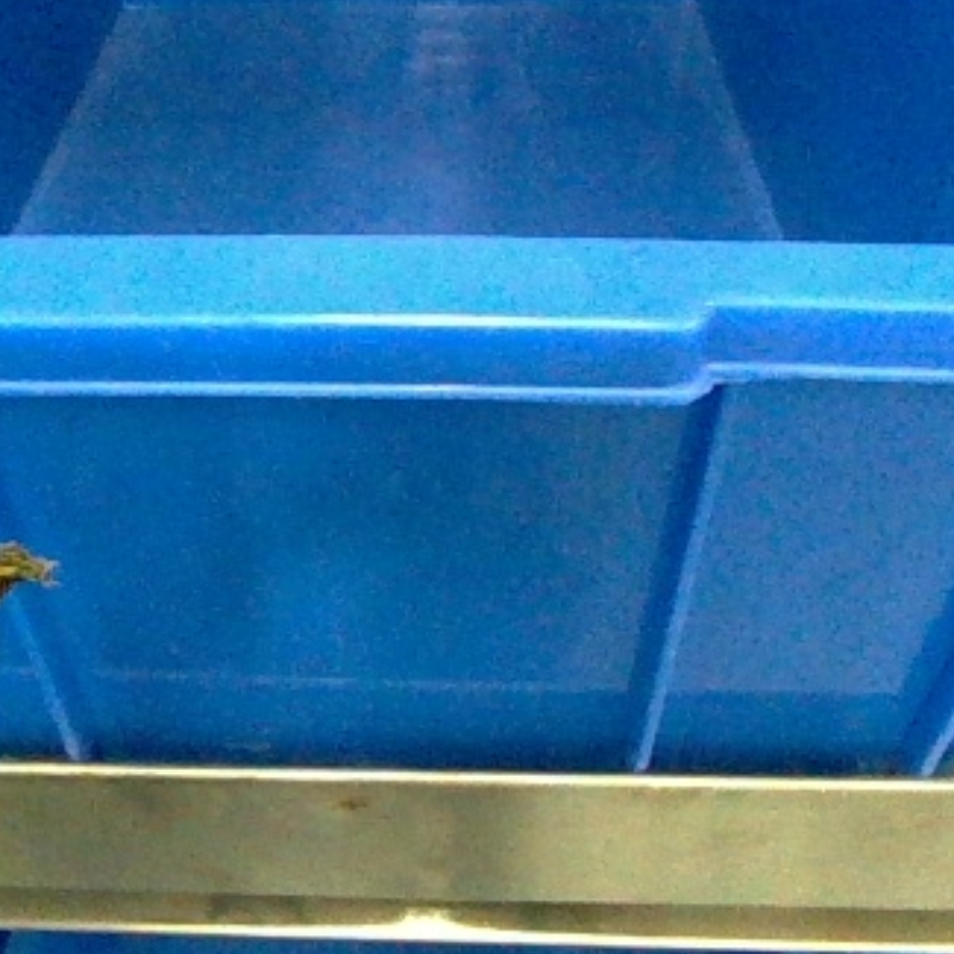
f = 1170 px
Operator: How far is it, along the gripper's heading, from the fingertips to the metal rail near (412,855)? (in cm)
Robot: 10.6
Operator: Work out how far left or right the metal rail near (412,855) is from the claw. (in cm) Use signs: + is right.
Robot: -0.4
